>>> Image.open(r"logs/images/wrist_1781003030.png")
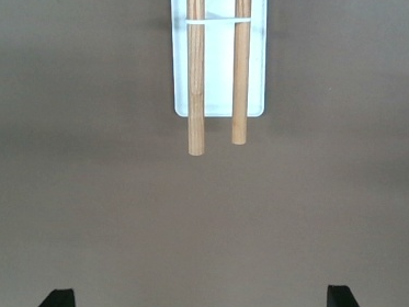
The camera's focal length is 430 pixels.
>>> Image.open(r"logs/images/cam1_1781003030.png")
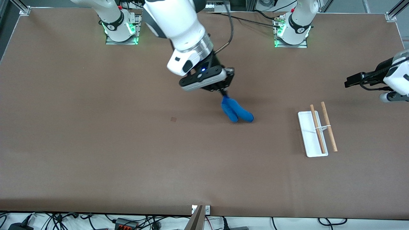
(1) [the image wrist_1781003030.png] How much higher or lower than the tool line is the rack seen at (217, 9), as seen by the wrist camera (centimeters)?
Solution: 17.0 up
